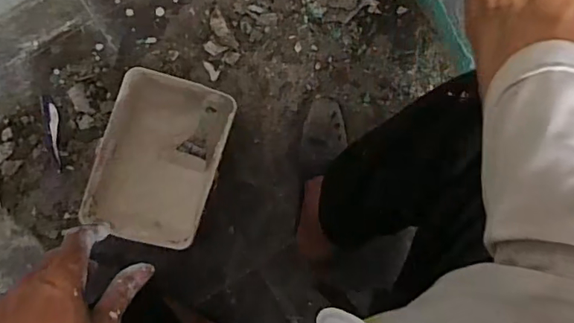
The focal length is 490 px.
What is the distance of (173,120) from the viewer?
821 mm

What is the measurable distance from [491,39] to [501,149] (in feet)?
0.309

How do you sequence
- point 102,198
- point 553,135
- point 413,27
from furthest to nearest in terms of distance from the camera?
1. point 413,27
2. point 102,198
3. point 553,135

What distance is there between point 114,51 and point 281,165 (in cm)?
34.1

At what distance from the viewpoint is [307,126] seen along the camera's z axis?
83.5 cm

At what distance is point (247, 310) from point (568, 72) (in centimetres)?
68.2

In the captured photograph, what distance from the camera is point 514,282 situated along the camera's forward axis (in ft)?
0.857

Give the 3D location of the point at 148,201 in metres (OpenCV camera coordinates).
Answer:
(-0.225, 0.065, 0.809)

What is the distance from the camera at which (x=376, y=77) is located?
34.65 inches

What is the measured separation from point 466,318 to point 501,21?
20.3cm

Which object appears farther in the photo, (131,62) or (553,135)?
(131,62)

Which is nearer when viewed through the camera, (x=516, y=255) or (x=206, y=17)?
(x=516, y=255)

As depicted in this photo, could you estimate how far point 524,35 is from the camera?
1.074 ft

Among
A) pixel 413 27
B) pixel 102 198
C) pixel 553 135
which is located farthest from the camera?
pixel 413 27

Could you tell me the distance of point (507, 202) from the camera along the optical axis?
11.27 inches

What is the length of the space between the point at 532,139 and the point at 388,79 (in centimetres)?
62.0

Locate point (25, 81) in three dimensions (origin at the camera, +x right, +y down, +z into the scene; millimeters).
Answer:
(-432, -133, 826)

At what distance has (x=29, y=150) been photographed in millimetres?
817

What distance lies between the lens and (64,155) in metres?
0.825

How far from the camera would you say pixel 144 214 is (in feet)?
2.639

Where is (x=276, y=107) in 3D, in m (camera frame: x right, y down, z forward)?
(-0.018, -0.094, 0.856)

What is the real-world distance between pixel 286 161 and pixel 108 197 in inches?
11.61

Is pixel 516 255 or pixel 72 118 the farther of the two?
pixel 72 118
